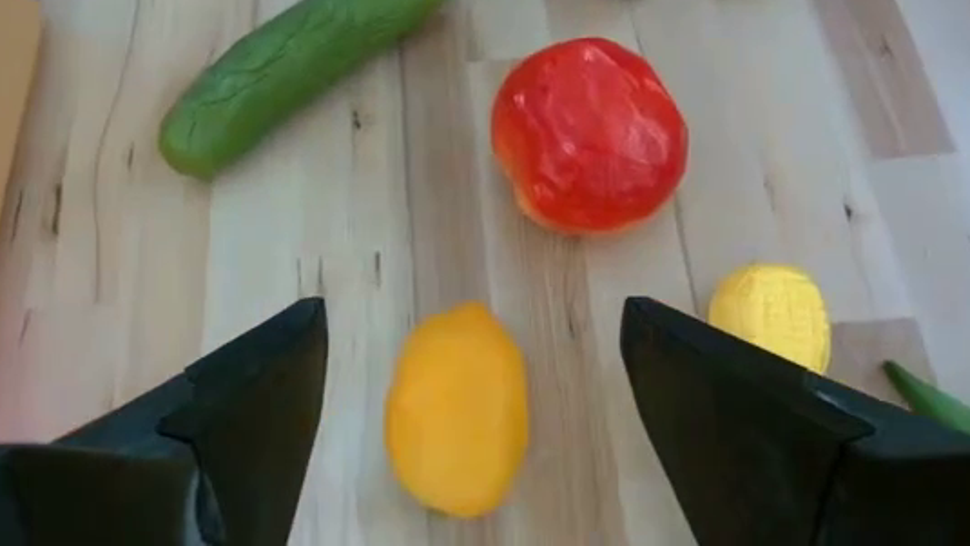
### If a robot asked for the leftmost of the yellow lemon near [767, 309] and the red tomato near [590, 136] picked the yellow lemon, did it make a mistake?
yes

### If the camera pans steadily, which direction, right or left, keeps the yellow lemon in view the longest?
right

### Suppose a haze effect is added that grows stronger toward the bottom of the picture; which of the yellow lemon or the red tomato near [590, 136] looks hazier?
the yellow lemon

